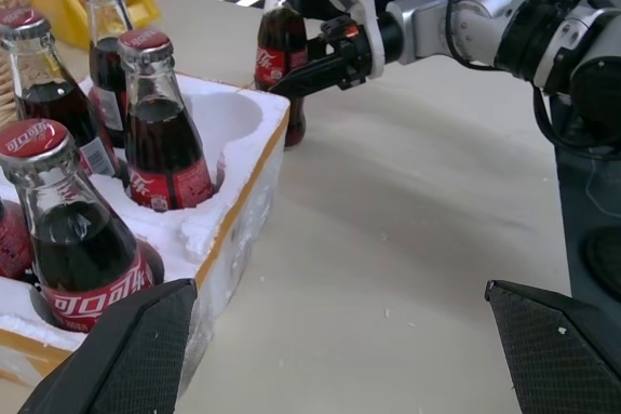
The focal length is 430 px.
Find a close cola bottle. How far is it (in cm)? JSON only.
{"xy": [170, 175], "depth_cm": 25.9}
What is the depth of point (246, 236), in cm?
33.3
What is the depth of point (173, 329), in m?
0.09
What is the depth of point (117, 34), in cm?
29.8
